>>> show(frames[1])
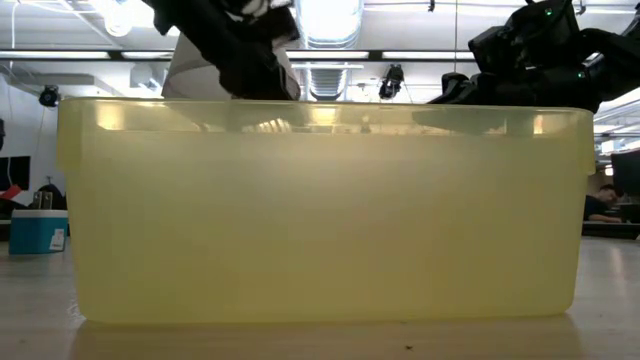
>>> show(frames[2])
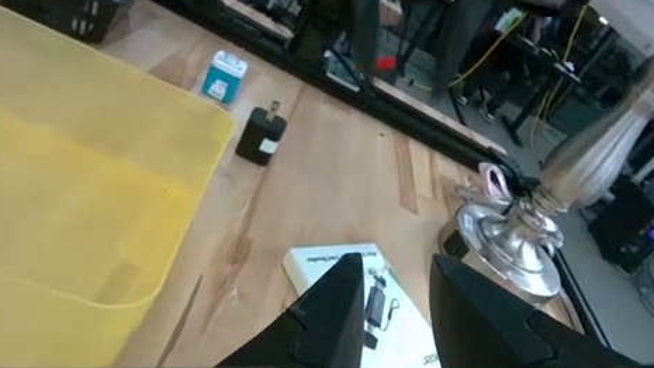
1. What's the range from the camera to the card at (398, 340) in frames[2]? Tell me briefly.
Its depth is about 29.8 centimetres.
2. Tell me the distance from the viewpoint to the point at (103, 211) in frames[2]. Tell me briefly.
About 29.7 centimetres from the camera.
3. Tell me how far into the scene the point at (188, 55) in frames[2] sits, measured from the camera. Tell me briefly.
Looks like 53.1 centimetres.
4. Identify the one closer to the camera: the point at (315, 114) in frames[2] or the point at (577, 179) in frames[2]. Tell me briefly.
That's the point at (577, 179) in frames[2].
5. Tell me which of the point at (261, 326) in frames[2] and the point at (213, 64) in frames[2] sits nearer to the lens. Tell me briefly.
The point at (261, 326) in frames[2] is closer.
